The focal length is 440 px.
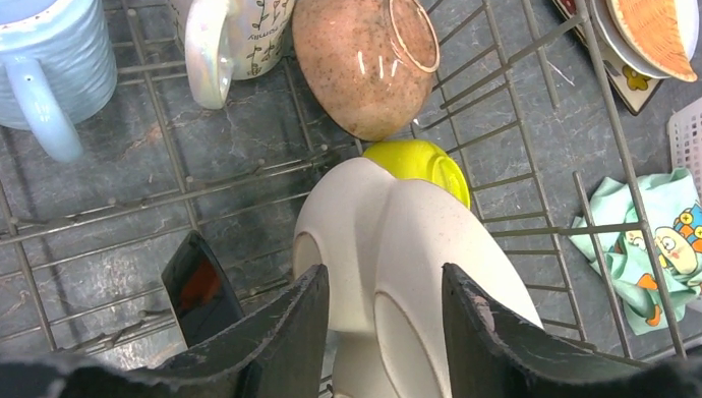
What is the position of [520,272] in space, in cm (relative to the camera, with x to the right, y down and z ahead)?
(19.6, 8.4, 48.9)

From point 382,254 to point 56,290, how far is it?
28.9 centimetres

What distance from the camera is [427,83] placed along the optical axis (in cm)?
34.0

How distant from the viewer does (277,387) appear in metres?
0.08

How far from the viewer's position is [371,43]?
11.87 inches

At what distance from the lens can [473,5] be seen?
0.50 metres

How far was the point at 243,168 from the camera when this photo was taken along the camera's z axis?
401 mm

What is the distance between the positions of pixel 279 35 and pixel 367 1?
0.07 meters

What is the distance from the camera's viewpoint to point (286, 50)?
0.37 metres

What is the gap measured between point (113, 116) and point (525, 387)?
15.43 inches

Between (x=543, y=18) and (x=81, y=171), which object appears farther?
(x=543, y=18)

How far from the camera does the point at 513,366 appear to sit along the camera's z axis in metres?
0.06

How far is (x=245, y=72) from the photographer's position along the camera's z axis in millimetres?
350

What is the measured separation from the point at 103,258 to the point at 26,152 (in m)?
0.10

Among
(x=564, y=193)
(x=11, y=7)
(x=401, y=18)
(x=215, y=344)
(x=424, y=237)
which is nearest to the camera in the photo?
(x=215, y=344)

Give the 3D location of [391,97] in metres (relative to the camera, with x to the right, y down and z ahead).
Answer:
(0.029, -0.073, 0.317)

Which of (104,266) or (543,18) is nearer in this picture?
(104,266)

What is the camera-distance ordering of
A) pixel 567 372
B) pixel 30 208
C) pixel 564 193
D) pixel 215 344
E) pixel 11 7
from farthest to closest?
pixel 564 193 → pixel 30 208 → pixel 11 7 → pixel 215 344 → pixel 567 372

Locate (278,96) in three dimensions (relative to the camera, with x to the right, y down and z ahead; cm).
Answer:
(-6.6, -9.5, 41.8)

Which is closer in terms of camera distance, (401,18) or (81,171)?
(401,18)

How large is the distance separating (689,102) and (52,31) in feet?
2.51

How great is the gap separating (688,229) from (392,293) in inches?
20.81

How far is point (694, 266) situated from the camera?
0.51 m
